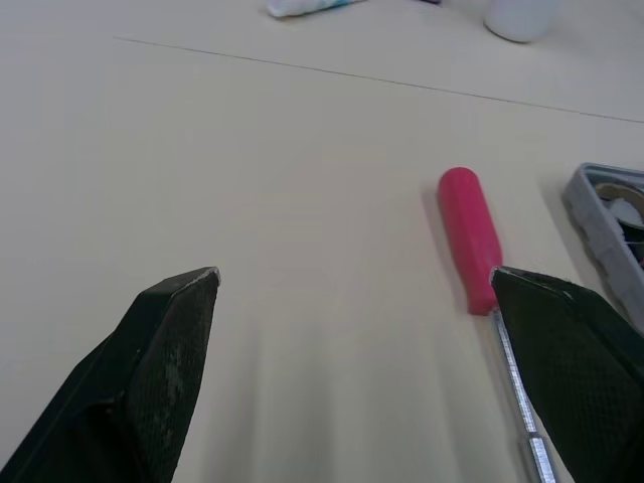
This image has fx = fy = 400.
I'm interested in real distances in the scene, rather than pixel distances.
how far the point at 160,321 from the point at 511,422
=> 0.150 m
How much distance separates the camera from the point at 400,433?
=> 0.149 m
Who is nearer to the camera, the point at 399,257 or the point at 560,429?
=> The point at 560,429
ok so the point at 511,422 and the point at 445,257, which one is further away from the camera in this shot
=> The point at 445,257
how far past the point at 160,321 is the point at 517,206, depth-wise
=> 0.174 m
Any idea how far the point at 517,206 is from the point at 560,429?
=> 0.191 m
